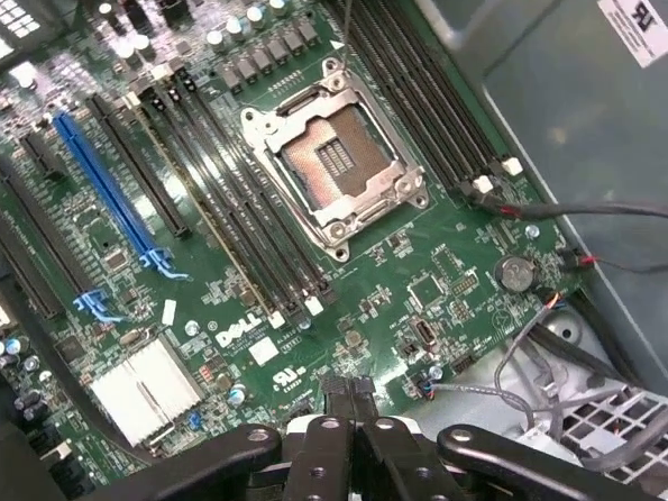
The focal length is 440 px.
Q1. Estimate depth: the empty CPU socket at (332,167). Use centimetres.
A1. Maybe 25.5 centimetres.

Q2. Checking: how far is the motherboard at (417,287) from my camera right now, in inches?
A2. It's about 10.2 inches away.

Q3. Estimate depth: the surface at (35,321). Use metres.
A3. Around 0.232 metres.

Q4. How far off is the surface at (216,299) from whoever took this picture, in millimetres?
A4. 248 millimetres.

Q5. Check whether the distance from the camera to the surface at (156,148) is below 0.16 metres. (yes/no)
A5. no

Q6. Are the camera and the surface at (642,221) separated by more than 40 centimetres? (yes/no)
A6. no

